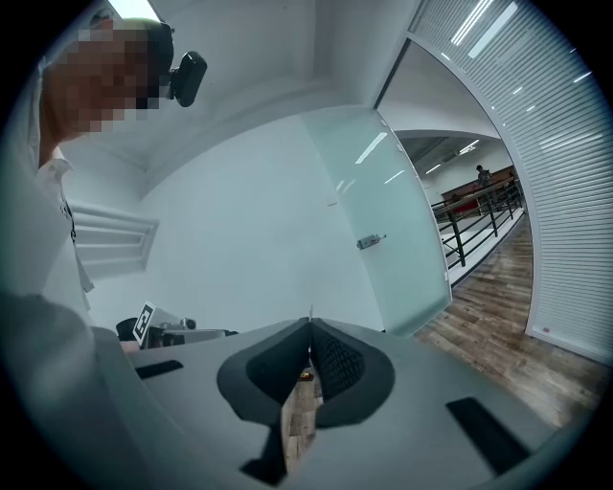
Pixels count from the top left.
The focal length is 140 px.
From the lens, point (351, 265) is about 113.7 centimetres away.
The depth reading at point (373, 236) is 105.2 centimetres.
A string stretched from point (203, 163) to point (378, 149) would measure 176.0 centimetres.
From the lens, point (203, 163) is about 119.4 centimetres away.
